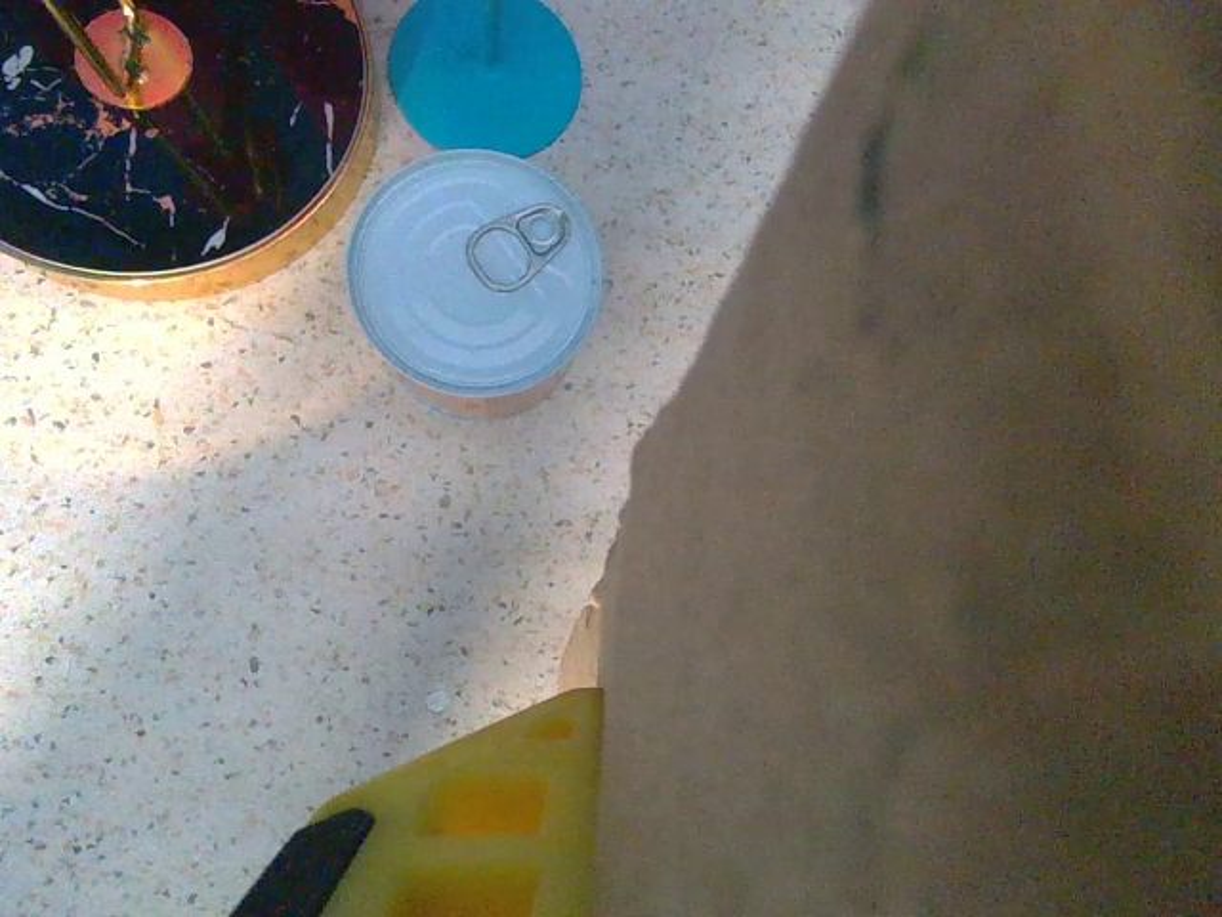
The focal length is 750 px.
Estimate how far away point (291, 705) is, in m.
0.26
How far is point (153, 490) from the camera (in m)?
0.26
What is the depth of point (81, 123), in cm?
24.3
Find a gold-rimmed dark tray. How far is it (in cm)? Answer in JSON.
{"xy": [231, 134], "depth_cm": 25.1}
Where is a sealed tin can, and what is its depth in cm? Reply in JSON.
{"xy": [474, 281], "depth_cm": 22.1}
